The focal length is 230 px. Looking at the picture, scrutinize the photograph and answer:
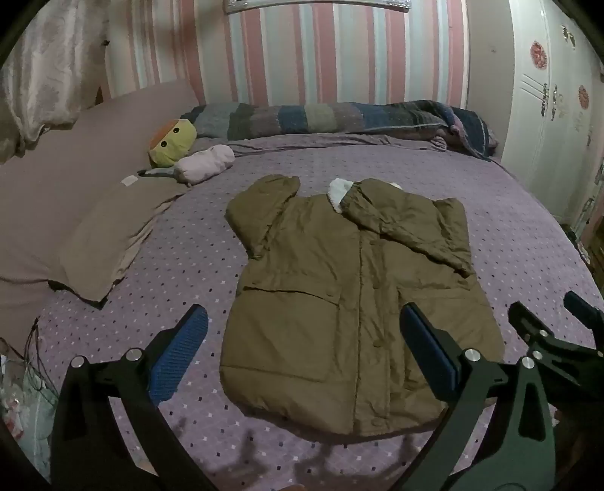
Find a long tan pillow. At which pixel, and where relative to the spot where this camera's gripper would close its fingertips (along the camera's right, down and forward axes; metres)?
(102, 227), offset (-0.763, -0.101, 0.530)

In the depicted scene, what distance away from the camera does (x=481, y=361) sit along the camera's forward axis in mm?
59

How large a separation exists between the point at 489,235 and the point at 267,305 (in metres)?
0.741

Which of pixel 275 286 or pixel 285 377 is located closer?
pixel 285 377

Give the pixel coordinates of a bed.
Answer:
[510,212]

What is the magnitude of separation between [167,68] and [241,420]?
2.003m

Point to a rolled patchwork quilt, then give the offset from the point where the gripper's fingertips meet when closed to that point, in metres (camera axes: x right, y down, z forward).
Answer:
[321, 119], offset (0.125, -0.756, 1.082)

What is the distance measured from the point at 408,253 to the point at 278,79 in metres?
1.600

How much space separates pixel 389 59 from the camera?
1.247 m

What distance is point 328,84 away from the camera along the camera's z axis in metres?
1.451

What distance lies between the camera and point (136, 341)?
406 millimetres

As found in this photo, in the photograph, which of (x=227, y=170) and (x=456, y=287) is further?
(x=227, y=170)

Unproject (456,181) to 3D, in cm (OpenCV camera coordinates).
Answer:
(72.8, -29.1, 87.7)

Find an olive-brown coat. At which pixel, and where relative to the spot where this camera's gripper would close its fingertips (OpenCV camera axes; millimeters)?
[340,302], offset (77, 75, 298)

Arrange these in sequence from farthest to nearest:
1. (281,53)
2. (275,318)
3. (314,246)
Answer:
(281,53)
(314,246)
(275,318)

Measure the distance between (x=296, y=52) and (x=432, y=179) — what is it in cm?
133.1

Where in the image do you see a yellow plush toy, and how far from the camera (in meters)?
(174, 142), 1.065 meters

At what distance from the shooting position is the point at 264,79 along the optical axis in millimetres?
1419

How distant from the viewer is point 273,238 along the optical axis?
61.6 cm

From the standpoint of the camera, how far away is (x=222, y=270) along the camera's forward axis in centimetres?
56.6

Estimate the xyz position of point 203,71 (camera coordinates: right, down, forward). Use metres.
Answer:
(-0.746, -1.336, 1.319)

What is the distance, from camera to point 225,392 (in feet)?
1.104
